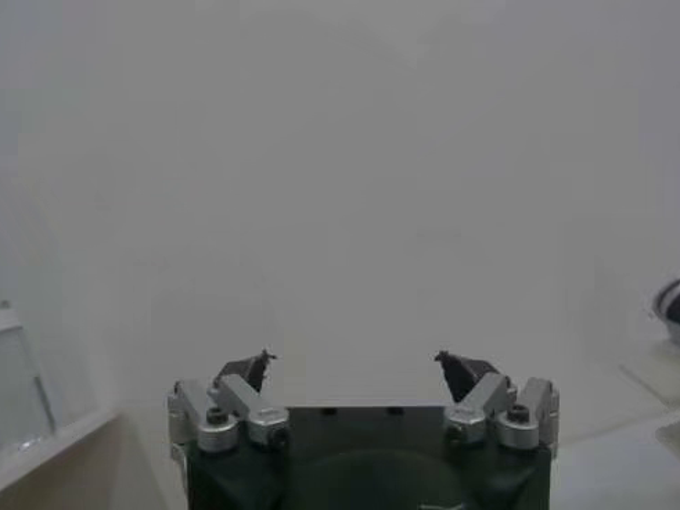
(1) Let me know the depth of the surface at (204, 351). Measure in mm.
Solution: 641 millimeters
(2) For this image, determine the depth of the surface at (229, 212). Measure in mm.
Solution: 627 millimeters
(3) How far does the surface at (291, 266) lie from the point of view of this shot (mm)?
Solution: 630 millimeters
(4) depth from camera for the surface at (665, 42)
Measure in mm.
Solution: 587 millimeters
